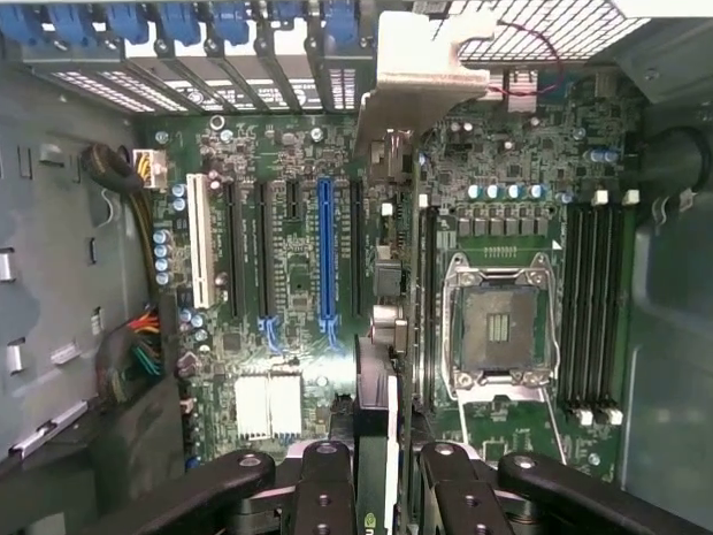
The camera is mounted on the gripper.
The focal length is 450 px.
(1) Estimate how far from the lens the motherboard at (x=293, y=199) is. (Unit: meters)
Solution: Roughly 0.29 meters
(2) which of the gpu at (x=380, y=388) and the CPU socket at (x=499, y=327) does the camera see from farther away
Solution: The CPU socket
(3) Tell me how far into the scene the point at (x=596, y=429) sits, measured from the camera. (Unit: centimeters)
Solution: Roughly 32 centimeters
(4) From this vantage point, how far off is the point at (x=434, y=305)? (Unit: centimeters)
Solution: Roughly 30 centimeters
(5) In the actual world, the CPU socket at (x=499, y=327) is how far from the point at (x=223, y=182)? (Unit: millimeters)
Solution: Roughly 208 millimeters
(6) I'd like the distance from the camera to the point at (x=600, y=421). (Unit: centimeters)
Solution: Roughly 30 centimeters
